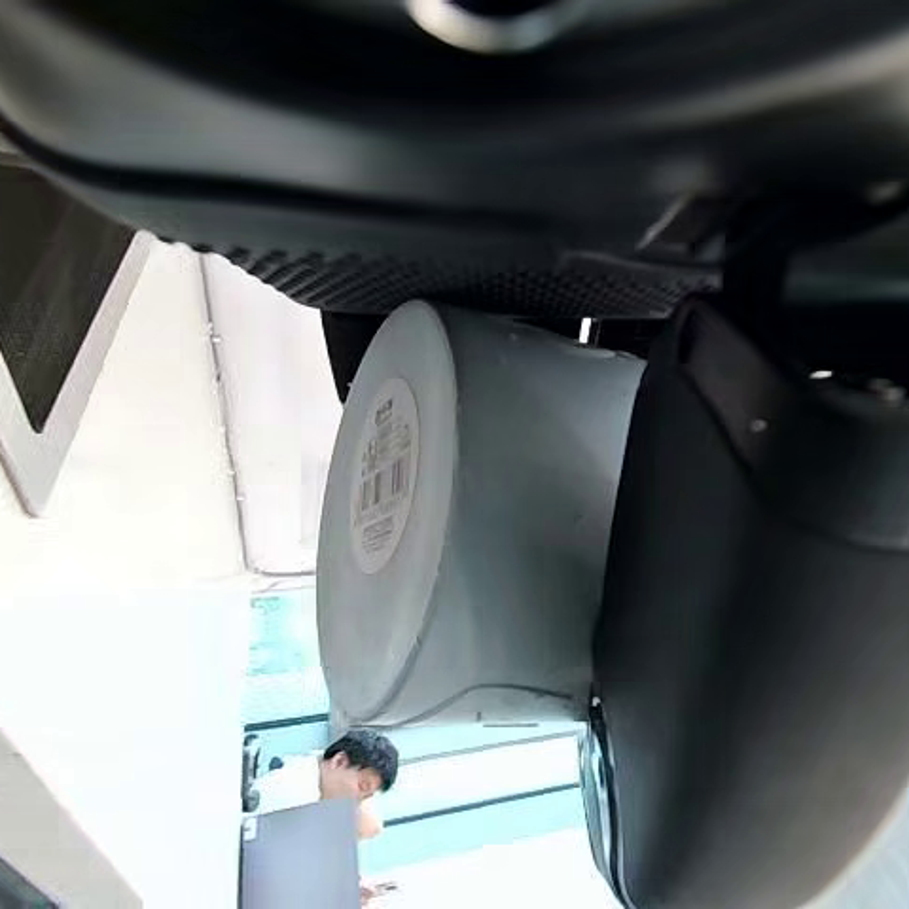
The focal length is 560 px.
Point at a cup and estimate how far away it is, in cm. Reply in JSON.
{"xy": [463, 514], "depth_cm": 6.9}
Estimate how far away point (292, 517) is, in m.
0.913
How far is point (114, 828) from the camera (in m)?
0.290
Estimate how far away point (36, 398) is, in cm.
22.1
